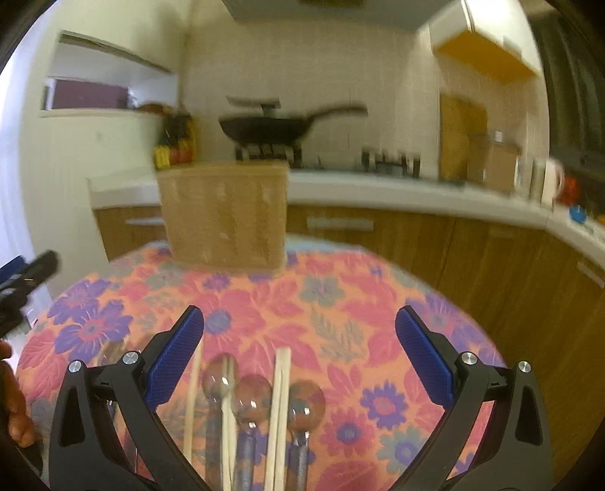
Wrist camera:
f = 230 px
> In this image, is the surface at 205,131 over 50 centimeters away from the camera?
Yes
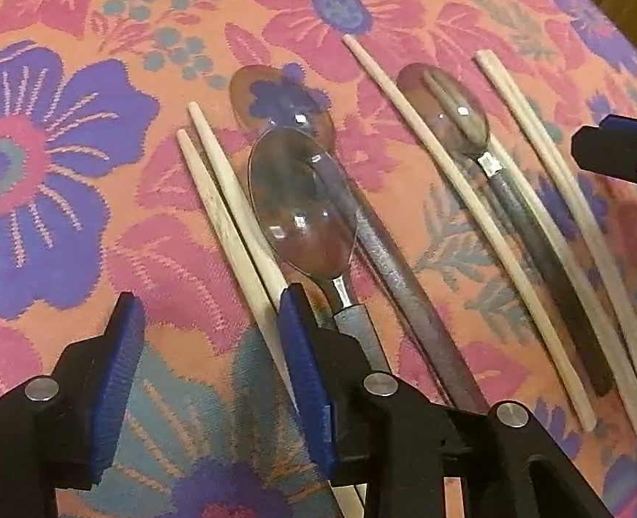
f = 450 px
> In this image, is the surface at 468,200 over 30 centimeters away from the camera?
No
